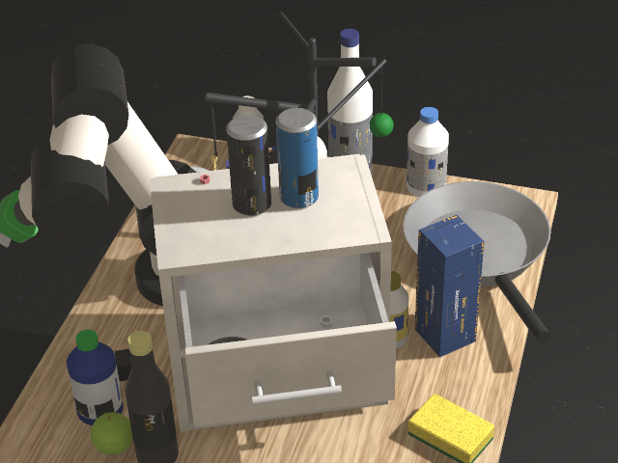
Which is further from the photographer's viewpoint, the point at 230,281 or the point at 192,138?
the point at 192,138

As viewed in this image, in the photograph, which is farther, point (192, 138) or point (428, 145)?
point (192, 138)

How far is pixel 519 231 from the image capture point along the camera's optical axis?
2195 mm

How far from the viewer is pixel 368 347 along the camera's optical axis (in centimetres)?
163.0

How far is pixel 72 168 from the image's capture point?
5.871ft

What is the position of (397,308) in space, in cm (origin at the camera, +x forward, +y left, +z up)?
(194.6, -13.1, -11.4)

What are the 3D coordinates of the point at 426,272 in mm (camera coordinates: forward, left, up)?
(1925, -172, -60)

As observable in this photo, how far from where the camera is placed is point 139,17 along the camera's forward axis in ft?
13.393

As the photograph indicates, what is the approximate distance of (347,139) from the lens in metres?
2.217

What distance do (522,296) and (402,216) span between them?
313mm

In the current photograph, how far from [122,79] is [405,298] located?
20.65 inches

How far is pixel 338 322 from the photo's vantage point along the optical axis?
181.0cm

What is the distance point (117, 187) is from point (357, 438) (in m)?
1.720

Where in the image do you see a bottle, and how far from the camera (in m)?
(427, 153), 2.213 m

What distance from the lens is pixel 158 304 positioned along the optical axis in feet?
6.830

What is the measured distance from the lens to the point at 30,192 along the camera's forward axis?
6.043 feet

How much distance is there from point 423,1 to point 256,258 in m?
2.570

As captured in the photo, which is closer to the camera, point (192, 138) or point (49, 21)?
point (192, 138)
